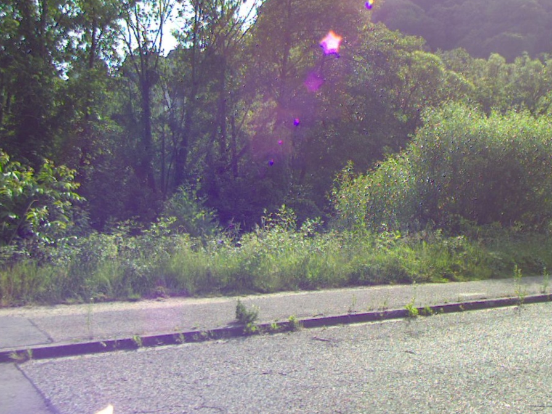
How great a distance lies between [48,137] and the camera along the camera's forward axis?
18212 millimetres

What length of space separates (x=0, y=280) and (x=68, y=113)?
10.3 m

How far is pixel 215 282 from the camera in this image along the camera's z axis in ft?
29.0

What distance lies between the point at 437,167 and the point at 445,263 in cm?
530

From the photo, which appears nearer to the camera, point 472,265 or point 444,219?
point 472,265

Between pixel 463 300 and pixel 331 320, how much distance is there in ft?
7.65

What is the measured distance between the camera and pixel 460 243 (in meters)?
12.1

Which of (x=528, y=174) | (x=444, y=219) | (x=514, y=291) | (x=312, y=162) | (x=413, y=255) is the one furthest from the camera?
(x=312, y=162)

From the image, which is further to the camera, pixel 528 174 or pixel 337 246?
pixel 528 174

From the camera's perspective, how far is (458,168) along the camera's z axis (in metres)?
15.4

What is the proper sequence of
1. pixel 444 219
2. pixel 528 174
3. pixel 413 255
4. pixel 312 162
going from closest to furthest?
pixel 413 255 → pixel 528 174 → pixel 444 219 → pixel 312 162

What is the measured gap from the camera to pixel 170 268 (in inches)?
350

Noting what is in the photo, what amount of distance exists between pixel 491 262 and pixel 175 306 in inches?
268

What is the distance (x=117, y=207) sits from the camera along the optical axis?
22293 mm

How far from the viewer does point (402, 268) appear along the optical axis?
10.4 metres

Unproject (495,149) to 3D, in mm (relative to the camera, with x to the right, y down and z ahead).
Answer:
(5547, -1405, 15711)

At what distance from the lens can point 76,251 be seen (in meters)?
9.50

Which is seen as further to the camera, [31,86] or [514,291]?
[31,86]

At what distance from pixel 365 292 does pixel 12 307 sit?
473 centimetres

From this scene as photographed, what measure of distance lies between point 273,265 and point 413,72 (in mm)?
21870

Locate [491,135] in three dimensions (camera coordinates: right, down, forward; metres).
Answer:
(5.41, -1.71, 15.56)

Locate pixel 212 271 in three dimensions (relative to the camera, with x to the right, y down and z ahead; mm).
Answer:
(-950, 925, 8953)

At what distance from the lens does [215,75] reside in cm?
2690
